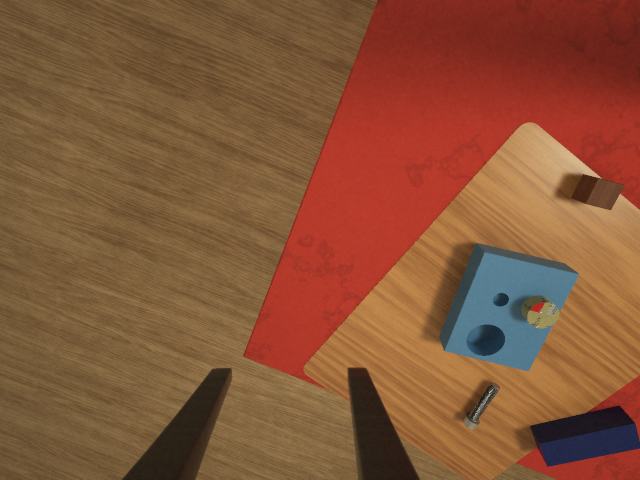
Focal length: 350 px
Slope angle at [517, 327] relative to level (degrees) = 0
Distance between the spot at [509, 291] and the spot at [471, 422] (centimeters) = 19.7
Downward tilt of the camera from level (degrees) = 70
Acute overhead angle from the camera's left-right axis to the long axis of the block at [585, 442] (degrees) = 24
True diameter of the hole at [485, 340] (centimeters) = 4.2
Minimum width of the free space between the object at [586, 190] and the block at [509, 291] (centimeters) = 7.0
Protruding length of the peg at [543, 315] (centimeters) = 1.5
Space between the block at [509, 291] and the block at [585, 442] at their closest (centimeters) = 11.4
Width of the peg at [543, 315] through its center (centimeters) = 3.1
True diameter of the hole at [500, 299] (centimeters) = 1.7
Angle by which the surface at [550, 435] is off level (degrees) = 89
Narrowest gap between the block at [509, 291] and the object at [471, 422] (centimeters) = 4.3
